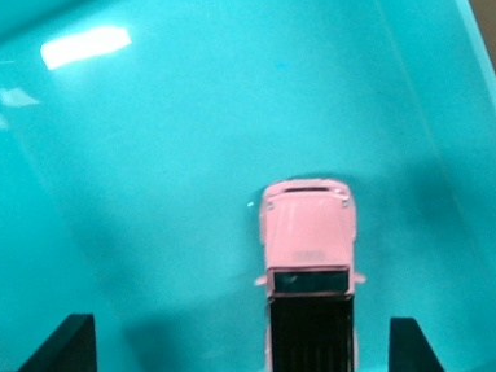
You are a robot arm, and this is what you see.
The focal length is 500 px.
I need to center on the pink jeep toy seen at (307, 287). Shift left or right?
right
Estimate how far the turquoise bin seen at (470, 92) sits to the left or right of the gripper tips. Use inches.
3.4 inches right
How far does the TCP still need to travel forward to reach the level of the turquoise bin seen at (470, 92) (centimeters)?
4.1 centimeters
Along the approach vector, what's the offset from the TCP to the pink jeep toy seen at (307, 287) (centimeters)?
9.2 centimeters
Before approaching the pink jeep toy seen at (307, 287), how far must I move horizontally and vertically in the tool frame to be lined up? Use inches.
1.0 inches right; 0.9 inches down
